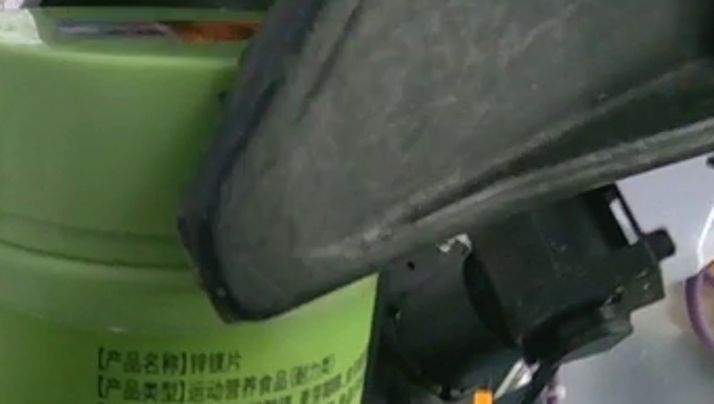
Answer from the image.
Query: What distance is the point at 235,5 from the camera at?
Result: 0.132 m
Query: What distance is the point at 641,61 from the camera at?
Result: 0.100 m
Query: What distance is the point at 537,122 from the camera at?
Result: 0.093 m
